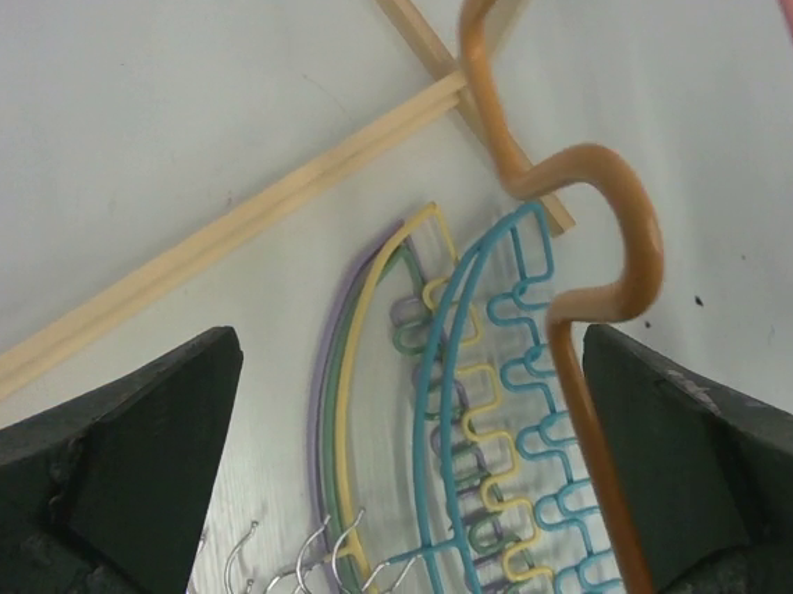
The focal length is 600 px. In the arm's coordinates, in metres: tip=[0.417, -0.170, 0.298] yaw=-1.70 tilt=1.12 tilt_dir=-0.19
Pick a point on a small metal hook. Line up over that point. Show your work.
Small metal hook: at (233, 555)
Where the gripper would land: (360, 380)
Offset right in the picture ≈ -0.080 m
Offset up in the picture ≈ -0.112 m
Picture right, in the arm's axes = (cos(yaw), sin(yaw)) = (cos(-1.70), sin(-1.70)) = (-0.129, -0.992)
Picture up, in the arm's axes = (-sin(yaw), cos(yaw)) = (0.992, -0.129)
Move = offset right × picture right + offset up × picture up = -0.080 × (-0.129, -0.992) + (-0.112) × (0.992, -0.129) = (-0.101, 0.094) m
Goal = tip + move = (0.417, -0.170) + (-0.101, 0.094) = (0.316, -0.076) m
Length of the move = √((-0.101)² + 0.094²) = 0.138 m
Lined up before moving (within 0.02 m)? 0.138 ≥ 0.02, so no
